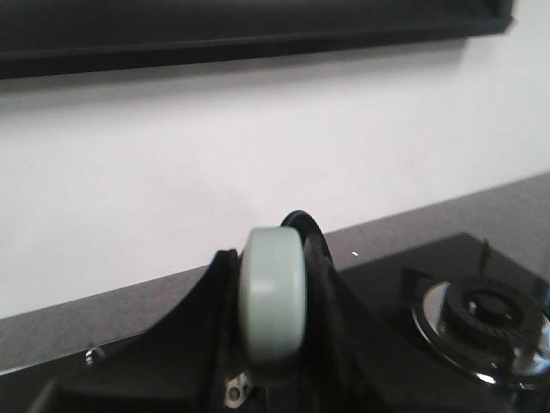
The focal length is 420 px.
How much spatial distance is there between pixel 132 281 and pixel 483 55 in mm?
666

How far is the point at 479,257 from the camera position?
0.675m

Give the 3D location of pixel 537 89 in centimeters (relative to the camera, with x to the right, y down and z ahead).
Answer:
(50.0, -18.6, 81.1)

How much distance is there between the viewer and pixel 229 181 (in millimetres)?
599

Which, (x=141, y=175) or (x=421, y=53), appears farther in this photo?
(x=421, y=53)

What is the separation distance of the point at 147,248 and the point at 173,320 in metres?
0.535

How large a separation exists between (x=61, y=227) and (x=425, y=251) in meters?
0.538

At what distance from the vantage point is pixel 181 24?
0.442m

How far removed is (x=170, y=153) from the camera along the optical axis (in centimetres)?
54.4

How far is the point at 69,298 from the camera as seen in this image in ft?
1.879

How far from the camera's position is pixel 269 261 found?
4.05 inches

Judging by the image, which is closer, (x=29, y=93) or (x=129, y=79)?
(x=29, y=93)

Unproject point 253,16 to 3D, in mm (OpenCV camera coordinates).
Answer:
(-24, -190, 472)

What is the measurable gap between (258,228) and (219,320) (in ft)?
0.113

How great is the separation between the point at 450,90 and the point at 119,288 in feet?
1.998

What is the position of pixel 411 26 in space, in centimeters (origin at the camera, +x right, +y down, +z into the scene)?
(17.5, -20.7, 54.7)

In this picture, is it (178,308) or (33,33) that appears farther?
(33,33)

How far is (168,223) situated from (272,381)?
1.663ft

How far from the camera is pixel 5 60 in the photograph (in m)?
0.382

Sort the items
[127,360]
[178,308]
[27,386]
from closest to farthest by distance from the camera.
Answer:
[127,360]
[178,308]
[27,386]

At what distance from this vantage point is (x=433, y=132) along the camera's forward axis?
735 millimetres

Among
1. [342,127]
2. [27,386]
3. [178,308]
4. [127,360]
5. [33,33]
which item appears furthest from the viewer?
[342,127]

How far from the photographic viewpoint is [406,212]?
2.628 feet
